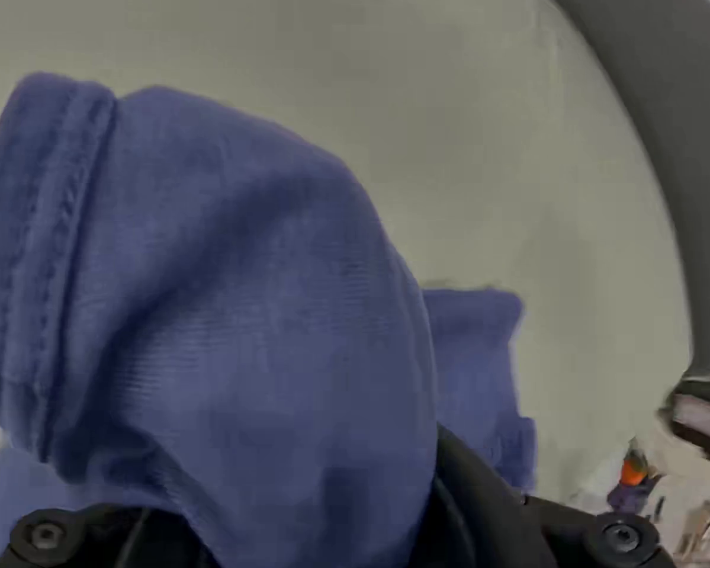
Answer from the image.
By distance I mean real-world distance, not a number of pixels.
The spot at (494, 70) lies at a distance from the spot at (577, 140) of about 0.17 metres.
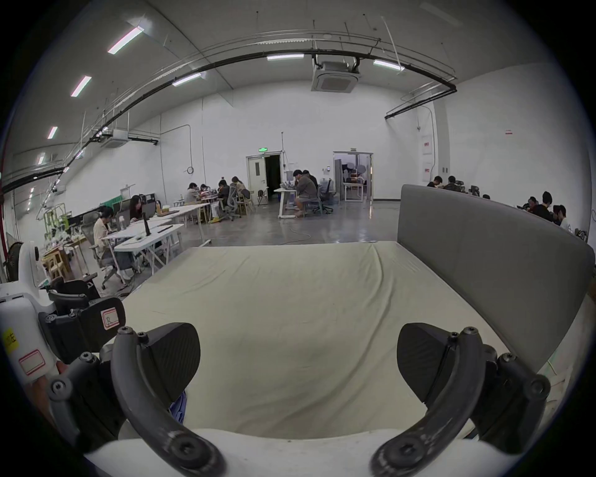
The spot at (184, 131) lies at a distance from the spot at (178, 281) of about 8.50 metres.
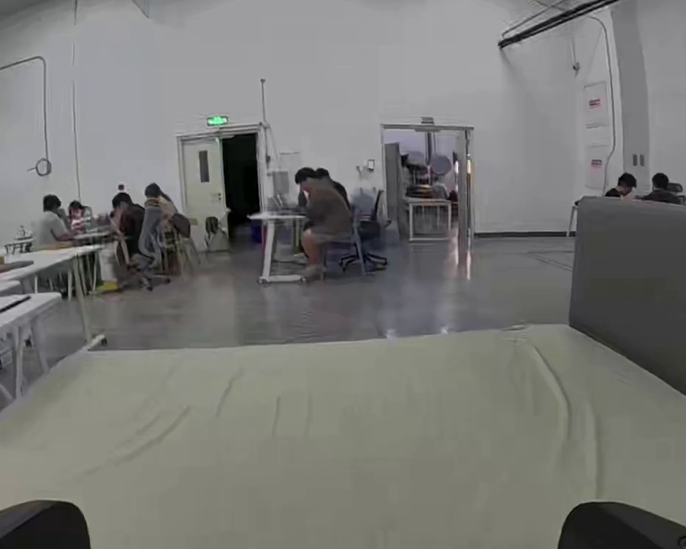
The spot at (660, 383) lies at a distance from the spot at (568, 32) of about 8.68 metres.
